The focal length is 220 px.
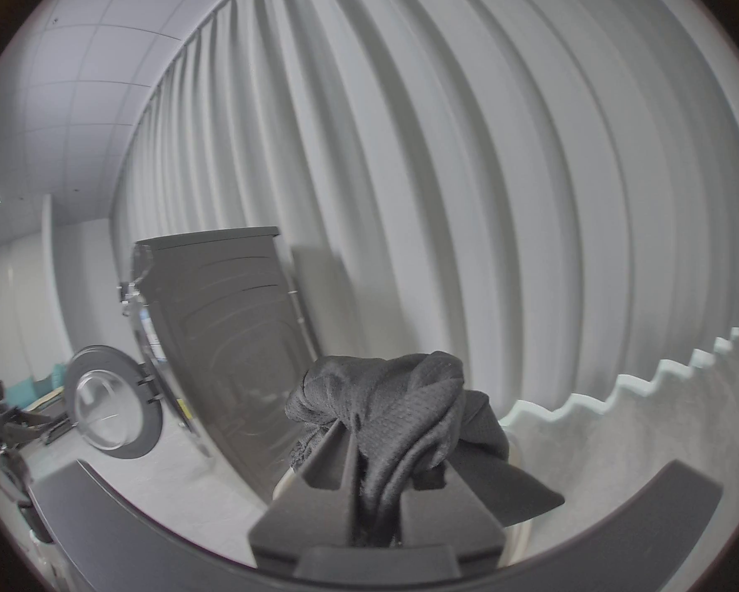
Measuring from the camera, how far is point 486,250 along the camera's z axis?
0.533 meters

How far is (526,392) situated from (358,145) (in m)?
1.051

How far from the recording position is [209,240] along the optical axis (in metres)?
0.435

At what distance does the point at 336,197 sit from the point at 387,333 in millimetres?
491

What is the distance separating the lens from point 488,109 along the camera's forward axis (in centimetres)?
43.2

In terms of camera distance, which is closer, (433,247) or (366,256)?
(433,247)

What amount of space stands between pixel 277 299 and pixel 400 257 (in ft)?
1.319

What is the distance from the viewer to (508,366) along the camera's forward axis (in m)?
0.597

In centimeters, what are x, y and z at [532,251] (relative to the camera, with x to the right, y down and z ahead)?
(45.7, -12.4, 50.9)

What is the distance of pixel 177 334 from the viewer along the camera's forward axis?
1.137 feet

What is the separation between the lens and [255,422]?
461 millimetres

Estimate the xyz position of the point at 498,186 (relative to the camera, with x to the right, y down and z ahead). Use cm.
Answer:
(35.7, -30.3, 50.1)

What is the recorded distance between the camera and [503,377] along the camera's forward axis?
0.603m

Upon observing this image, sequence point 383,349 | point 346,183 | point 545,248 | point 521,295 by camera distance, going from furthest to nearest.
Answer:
1. point 383,349
2. point 346,183
3. point 521,295
4. point 545,248

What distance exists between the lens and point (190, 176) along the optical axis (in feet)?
3.129

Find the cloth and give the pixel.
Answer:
(388, 398)

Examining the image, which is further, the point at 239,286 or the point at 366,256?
the point at 366,256

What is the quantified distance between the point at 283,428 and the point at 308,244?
616mm
